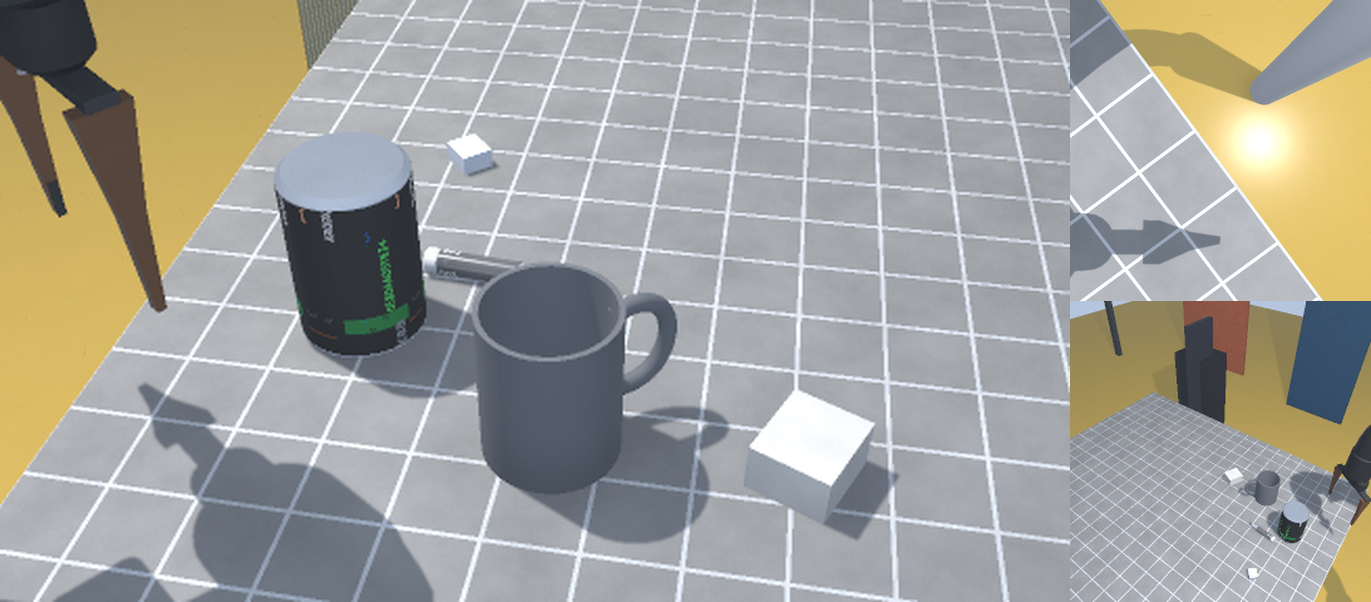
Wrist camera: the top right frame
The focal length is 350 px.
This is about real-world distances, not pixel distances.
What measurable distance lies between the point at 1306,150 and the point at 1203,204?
0.900m

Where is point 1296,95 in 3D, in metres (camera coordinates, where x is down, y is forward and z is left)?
(-0.169, 1.090, -0.232)

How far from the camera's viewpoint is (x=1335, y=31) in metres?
0.428

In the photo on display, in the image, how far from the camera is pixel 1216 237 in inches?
9.63

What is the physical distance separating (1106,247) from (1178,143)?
0.089 m

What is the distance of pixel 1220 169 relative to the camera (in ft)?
0.797

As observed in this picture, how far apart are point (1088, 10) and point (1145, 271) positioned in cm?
18.6

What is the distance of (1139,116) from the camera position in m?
0.238

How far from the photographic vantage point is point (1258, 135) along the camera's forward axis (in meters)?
1.087

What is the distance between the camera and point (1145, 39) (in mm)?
1053

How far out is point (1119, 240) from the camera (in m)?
0.240

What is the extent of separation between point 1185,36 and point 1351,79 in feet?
1.727

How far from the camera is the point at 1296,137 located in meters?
1.095

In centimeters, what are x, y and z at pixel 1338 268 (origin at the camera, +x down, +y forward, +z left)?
(37.2, 112.0, -37.1)

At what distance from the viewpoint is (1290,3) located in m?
1.078

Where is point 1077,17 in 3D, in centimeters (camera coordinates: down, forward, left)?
(-9.2, 23.2, 9.8)
